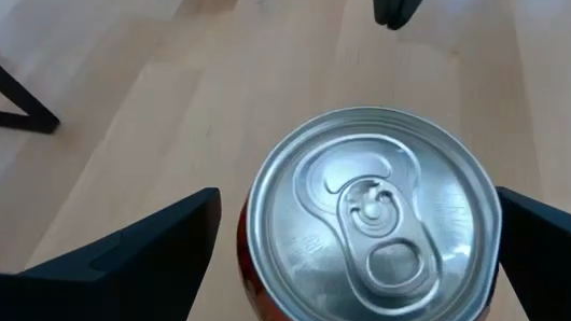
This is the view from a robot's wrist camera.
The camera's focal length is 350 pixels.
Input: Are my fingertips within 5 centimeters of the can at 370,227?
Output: Yes
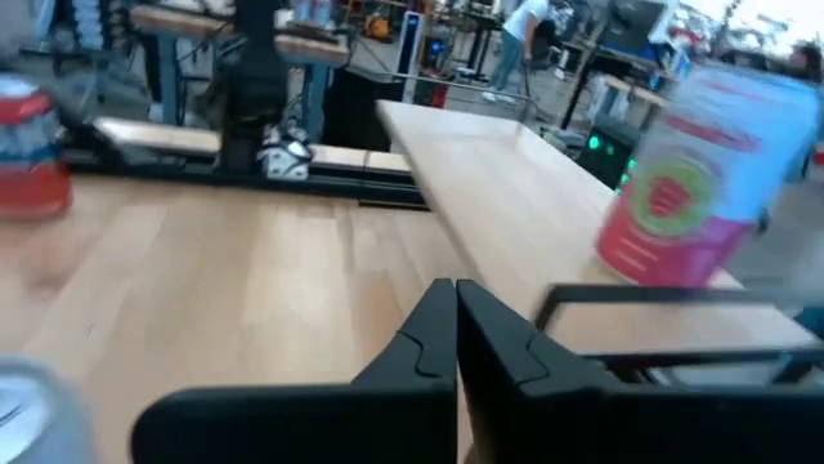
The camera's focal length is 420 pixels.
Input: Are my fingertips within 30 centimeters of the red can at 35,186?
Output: No
